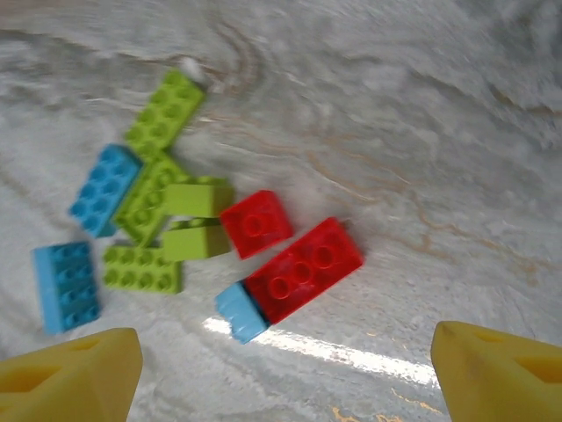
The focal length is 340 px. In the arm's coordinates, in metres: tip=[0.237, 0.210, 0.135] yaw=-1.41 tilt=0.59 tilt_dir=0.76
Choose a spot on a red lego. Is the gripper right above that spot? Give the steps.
Red lego: pixel (303, 268)
Going straight down, the gripper lands at: (355, 275)
Offset right in the image ≈ -0.026 m
Offset up in the image ≈ 0.006 m
Image right, in the arm's axes = (cos(yaw), sin(yaw)) = (cos(-1.41), sin(-1.41)) = (0.160, -0.987)
Image up, in the arm's axes = (-sin(yaw), cos(yaw)) = (0.987, 0.160)
Move = offset right * image right + offset up * image up = -0.026 * (0.160, -0.987) + 0.006 * (0.987, 0.160) = (0.002, 0.027) m
Goal = tip + move = (0.237, 0.210) + (0.002, 0.027) = (0.239, 0.237) m
Length of the move = sqrt(0.002^2 + 0.027^2) = 0.027 m
Lined up (within 0.02 m)? 0.027 >= 0.02, so no
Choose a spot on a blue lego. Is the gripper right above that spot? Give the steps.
Blue lego: pixel (239, 313)
Going straight down, the gripper lands at: (355, 275)
Offset right in the image ≈ -0.062 m
Offset up in the image ≈ -0.018 m
Image right, in the arm's axes = (cos(yaw), sin(yaw)) = (cos(-1.41), sin(-1.41)) = (0.160, -0.987)
Image up, in the arm's axes = (-sin(yaw), cos(yaw)) = (0.987, 0.160)
Move = offset right * image right + offset up * image up = -0.062 * (0.160, -0.987) + (-0.018) * (0.987, 0.160) = (-0.028, 0.058) m
Goal = tip + move = (0.237, 0.210) + (-0.028, 0.058) = (0.209, 0.268) m
Length of the move = sqrt((-0.028)^2 + 0.058^2) = 0.064 m
Lined up (within 0.02 m)? 0.064 >= 0.02, so no
